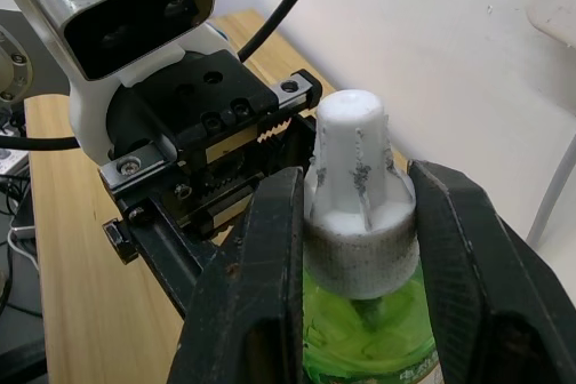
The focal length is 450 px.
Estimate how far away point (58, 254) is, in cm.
32.2
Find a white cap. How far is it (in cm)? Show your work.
Location: (360, 244)
Edges: (361, 90), (361, 298)
Apparent size = 298 - 90 = 208 px
Real size: about 4.4 cm
Depth = focal length * real size / apparent size = 450 * 4.4 / 208 = 9.5 cm
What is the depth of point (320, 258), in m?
0.094
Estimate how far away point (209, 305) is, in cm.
6.2
